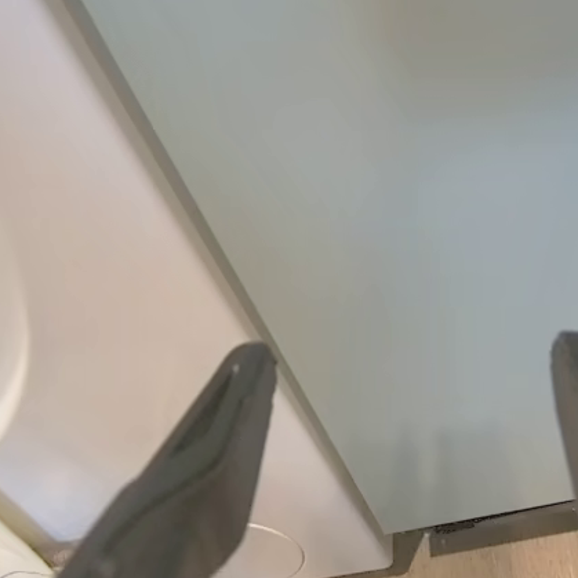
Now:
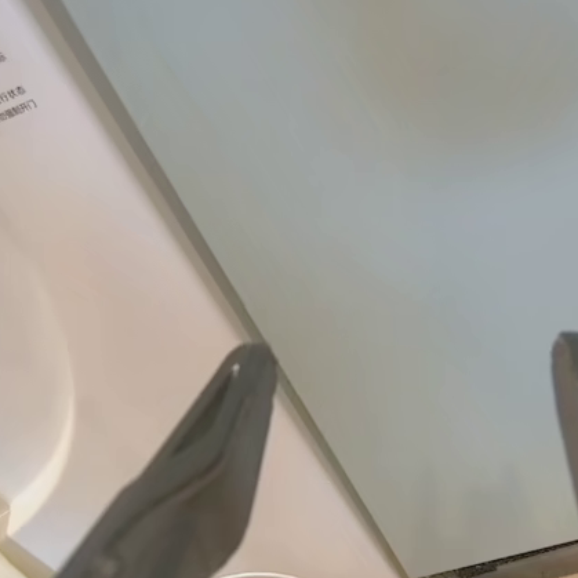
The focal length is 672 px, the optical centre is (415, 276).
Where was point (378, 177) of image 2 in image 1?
[372, 99]
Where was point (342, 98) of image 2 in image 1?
[335, 2]
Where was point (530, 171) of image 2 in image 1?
[544, 103]
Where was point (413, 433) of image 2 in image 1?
[396, 386]
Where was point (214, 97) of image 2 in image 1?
out of view
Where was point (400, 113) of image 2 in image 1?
[401, 25]
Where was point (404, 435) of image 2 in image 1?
[387, 387]
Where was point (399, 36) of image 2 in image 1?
out of view
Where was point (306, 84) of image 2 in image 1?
out of view
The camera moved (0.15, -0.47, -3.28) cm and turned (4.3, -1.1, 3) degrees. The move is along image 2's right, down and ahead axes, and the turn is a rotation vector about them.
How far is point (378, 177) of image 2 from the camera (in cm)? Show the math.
In image 1: (372, 99)
Lens distortion: small
Without the rotation = (372, 99) rotated by (-4.3, 1.1, -3) degrees = (378, 154)
Shift in y = 154 - 177 = -23 px
Pixels from centre = 154 - 276 = -122 px
Depth = (focal length · move down - pixels from centre · move ahead) / shift = (672 · (-0.47) - (-122) · (-3.28)) / (-23) = (-315.84 - 400.16) / (-23) = -716 / (-23) = 31.1 cm
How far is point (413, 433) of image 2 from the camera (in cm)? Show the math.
In image 1: (396, 386)
Lens distortion: small
Without the rotation = (396, 386) rotated by (-4.3, 1.1, -3) degrees = (416, 439)
Shift in y = 439 - 433 = 6 px, too small to triangulate
Depth ≈ 40.7 cm
